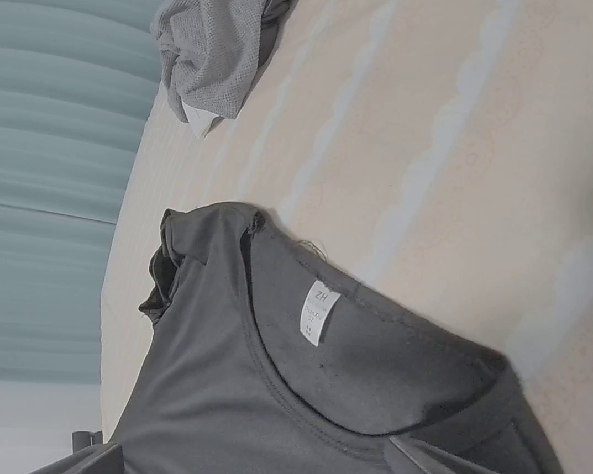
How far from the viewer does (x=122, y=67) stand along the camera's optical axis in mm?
1114

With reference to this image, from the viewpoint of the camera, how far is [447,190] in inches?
4.66

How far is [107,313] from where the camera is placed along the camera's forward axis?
2.988 ft

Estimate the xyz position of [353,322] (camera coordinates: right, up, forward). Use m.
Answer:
(0.029, -0.040, 0.134)

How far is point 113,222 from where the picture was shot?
1434 millimetres

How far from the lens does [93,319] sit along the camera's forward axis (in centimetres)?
163.1

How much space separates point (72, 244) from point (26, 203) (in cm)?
35.4

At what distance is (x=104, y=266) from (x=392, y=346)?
1.852 m

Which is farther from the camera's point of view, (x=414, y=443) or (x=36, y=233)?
(x=36, y=233)

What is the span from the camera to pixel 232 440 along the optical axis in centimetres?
17.3

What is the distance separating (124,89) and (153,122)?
1.917ft

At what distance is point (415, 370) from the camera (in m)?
0.105

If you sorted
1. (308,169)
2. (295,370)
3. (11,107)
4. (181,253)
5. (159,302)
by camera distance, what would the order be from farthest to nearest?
(11,107)
(159,302)
(181,253)
(308,169)
(295,370)

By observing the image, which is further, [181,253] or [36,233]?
[36,233]

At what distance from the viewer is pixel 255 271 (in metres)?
0.201

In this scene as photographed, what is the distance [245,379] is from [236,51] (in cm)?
29.6

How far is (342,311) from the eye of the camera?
0.462 feet

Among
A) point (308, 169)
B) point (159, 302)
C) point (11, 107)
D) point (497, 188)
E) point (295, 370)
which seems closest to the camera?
point (497, 188)

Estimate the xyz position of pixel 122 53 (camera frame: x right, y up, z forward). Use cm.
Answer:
(-73.6, 88.4, 108.4)

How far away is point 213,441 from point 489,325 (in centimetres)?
21.8

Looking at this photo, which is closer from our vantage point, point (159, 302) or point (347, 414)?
point (347, 414)

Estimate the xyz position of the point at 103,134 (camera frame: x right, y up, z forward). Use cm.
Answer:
(-90.9, 55.0, 120.7)

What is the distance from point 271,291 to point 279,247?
29mm
